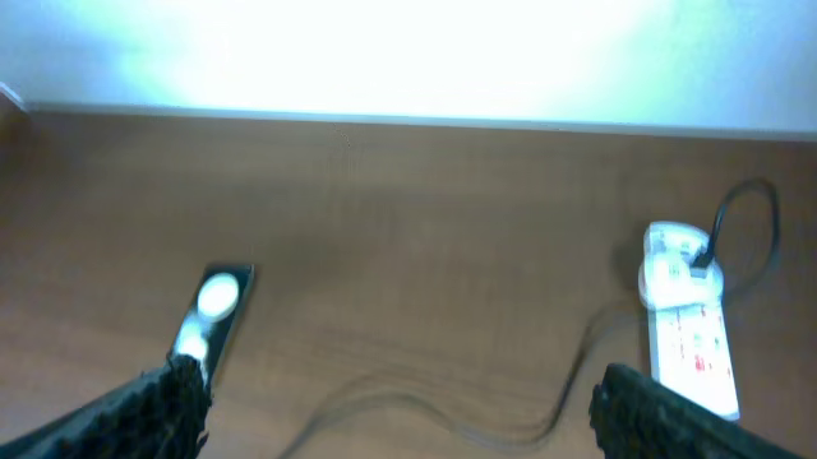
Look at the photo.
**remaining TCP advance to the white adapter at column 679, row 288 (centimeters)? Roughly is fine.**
approximately 27 centimeters

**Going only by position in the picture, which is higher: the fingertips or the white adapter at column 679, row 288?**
the white adapter at column 679, row 288

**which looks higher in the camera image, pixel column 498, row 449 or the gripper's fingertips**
the gripper's fingertips

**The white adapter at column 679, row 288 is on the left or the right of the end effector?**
right

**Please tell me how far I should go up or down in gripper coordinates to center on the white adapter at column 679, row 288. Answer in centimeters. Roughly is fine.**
down by 15 centimeters

